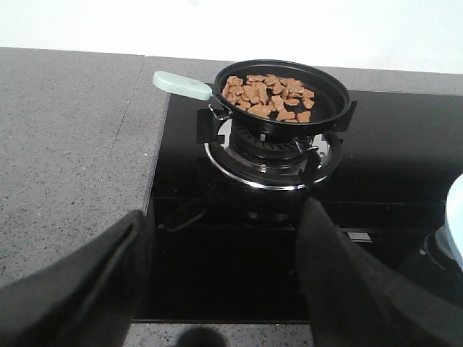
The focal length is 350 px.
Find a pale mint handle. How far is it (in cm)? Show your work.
Location: (174, 83)
Endpoints: (153, 78), (211, 94)
Size in the image = √((211 − 153)² + (94 − 78)²) = 60 px
True size ≈ 6.3 cm
Distance = focal length × true size ÷ size in the image = 350 × 6.3 ÷ 60 = 36.8 cm
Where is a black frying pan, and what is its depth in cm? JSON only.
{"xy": [331, 99], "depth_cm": 45.1}
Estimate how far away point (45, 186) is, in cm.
39.9
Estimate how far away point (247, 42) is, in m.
0.672
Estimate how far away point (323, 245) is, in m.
0.102
